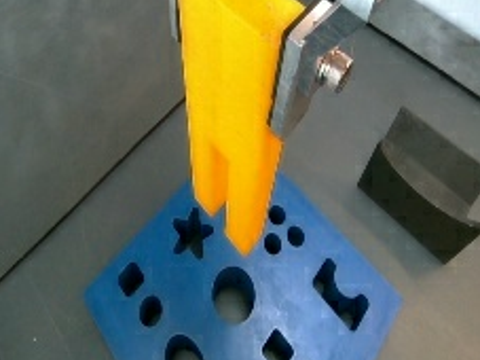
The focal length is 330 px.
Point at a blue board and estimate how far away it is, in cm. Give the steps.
Pixel: (311, 320)
Edge pixels: (89, 289), (392, 289)
Apparent size = 392 − 89 = 303 px
Actual size ≈ 30.6 cm
Depth = focal length × actual size ÷ apparent size = 330 × 30.6 ÷ 303 = 33.3 cm
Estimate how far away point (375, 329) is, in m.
0.32
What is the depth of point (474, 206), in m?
0.43
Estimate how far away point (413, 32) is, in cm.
54.3
